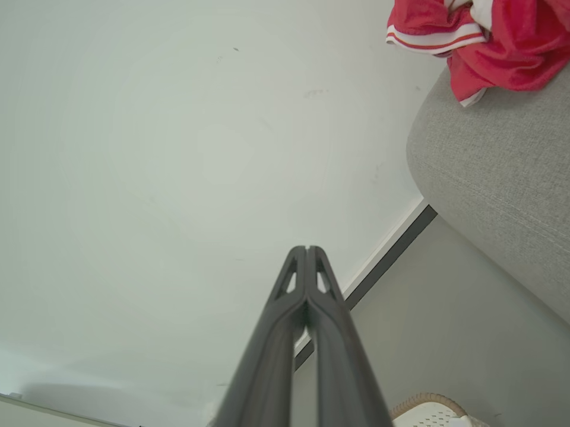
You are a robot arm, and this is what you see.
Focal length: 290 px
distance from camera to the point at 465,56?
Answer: I'd say 23.6 cm.
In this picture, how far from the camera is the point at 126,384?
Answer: That's 92.5 cm.
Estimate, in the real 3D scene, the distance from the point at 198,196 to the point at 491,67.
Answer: 57.9 cm or so.
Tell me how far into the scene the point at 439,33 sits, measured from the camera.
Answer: Looks like 25.4 cm.
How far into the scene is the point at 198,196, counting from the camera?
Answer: It's 67.0 cm away.
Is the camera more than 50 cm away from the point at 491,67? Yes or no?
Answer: No
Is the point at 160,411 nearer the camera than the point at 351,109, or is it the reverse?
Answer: Looks like the point at 351,109.
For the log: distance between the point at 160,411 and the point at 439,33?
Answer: Straight line: 127.1 cm.
